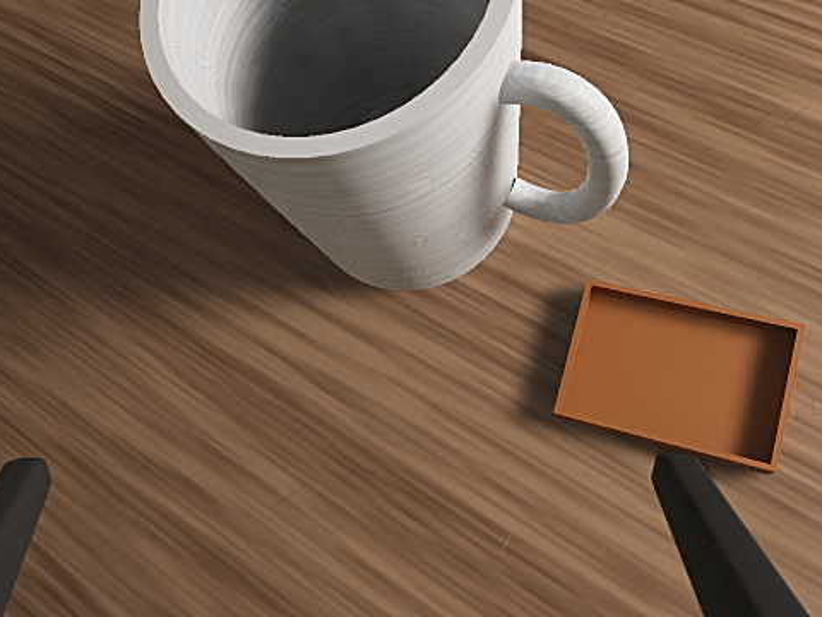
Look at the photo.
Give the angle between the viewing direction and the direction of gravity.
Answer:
Roughly 19 degrees.
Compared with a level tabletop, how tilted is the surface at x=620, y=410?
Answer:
Roughly 0 degrees.
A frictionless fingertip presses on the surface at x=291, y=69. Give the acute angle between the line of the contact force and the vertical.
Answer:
Roughly 87 degrees.
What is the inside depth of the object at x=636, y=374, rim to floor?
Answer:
Roughly 8mm.
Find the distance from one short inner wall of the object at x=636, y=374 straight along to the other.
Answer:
Roughly 61mm.
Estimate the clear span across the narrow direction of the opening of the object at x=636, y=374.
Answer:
Roughly 42mm.
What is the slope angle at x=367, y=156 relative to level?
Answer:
Roughly 88 degrees.
